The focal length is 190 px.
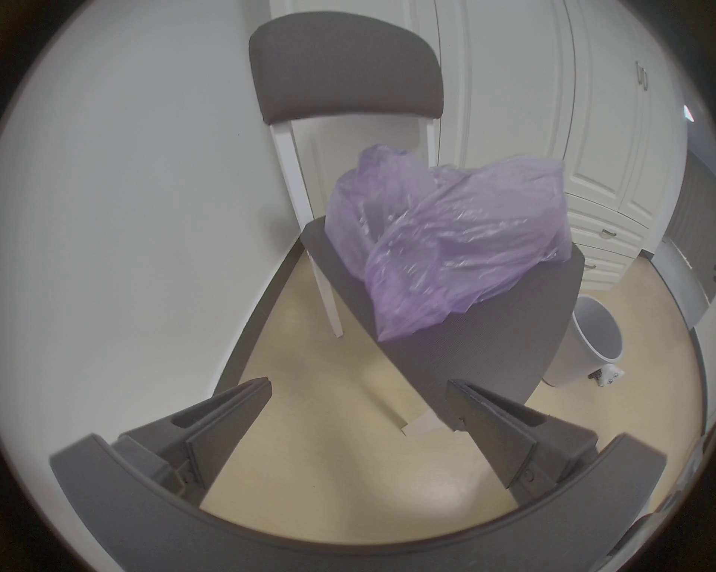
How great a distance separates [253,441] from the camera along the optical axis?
41.9 cm

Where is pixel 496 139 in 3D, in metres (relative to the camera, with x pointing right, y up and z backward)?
(0.367, 0.391, -0.362)

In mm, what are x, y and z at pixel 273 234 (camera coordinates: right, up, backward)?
(-359, 220, -764)

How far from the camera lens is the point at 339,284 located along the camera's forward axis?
0.721ft

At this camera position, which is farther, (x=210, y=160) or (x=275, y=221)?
(x=275, y=221)

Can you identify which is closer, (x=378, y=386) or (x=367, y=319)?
(x=367, y=319)

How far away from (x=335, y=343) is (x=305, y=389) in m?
0.178

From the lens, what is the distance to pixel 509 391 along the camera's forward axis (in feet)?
0.331

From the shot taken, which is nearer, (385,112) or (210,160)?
(385,112)

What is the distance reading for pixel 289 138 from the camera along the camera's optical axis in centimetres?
24.7

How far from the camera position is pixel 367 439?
422mm

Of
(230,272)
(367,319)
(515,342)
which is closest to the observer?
(515,342)

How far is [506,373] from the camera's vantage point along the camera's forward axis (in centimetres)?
10.9

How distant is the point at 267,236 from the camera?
2.386ft

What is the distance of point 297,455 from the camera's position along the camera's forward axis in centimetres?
39.9

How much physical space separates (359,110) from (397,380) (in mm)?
645

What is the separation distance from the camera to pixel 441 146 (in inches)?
16.39

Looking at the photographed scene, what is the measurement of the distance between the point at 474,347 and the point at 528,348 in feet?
0.162

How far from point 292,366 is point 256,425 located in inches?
8.65

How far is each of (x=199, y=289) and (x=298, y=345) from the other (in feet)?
1.184

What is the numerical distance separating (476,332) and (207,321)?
616mm

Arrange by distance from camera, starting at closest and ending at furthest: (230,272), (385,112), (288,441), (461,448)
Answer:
(385,112)
(461,448)
(288,441)
(230,272)

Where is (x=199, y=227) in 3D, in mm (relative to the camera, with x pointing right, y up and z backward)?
(-429, 161, -418)
